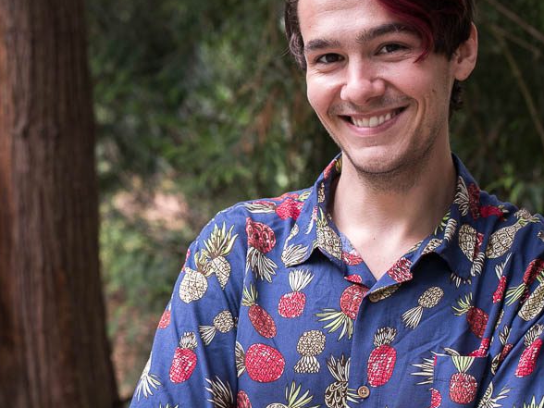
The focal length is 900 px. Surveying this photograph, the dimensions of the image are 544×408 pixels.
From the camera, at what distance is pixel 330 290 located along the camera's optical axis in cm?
181

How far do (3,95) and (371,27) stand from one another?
272cm

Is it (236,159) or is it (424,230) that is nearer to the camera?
(424,230)

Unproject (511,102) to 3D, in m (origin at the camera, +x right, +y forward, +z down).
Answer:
(1.00, 3.87, -0.43)

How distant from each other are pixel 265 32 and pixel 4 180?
140 cm

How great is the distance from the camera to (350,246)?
185cm

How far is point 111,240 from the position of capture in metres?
6.62

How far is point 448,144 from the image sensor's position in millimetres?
1914

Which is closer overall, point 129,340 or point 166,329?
point 166,329

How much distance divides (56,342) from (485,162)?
82.0 inches

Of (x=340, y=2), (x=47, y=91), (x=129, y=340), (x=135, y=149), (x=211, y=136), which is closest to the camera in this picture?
(x=340, y=2)

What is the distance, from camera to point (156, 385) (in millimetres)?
1793

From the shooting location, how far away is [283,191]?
14.7 feet

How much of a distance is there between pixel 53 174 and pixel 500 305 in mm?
2810

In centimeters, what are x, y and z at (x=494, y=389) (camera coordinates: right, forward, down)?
(40, 168, 33)

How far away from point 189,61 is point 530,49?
11.6ft

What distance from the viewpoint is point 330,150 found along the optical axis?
3652mm

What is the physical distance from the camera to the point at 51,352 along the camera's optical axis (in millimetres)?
4160

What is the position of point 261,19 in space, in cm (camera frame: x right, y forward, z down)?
(-5, 451, -92)

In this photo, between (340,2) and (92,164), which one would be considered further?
(92,164)

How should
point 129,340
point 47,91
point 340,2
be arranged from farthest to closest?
point 129,340, point 47,91, point 340,2

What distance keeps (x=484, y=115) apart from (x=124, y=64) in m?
3.62

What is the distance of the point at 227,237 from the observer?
189cm
